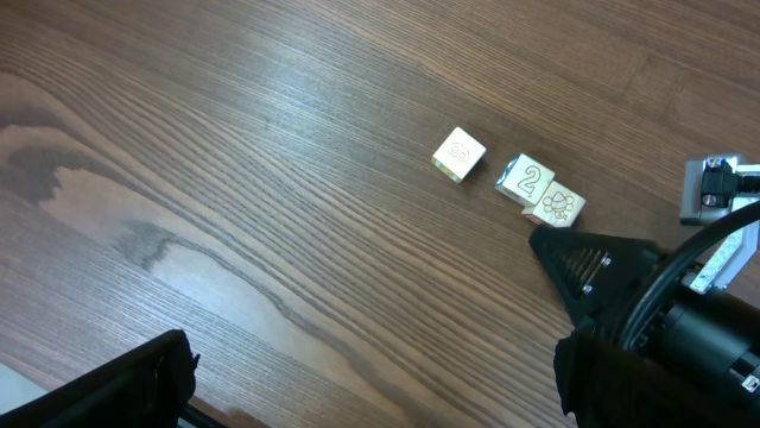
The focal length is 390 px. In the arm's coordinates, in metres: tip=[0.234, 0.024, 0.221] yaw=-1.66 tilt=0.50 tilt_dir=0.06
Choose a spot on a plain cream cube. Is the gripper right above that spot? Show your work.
Plain cream cube: at (526, 178)
Going straight down, the gripper lands at: (400, 266)
Gap right in the image: about 0.096 m
Gap up in the image: about 0.071 m
Image right, in the arm's axes = (cos(yaw), sin(yaw)) = (cos(-1.66), sin(-1.66)) = (-0.089, -0.996)
Image up, in the arm's axes = (-sin(yaw), cos(yaw)) = (0.996, -0.089)
Move = gap right * image right + gap up * image up = 0.096 * (-0.089, -0.996) + 0.071 * (0.996, -0.089) = (0.062, -0.102) m
Target = tip + move = (0.234, 0.024) + (0.062, -0.102) = (0.296, -0.078) m
Length of the move = sqrt(0.062^2 + (-0.102)^2) = 0.119 m
Lined up (within 0.02 m)? 0.119 >= 0.02, so no
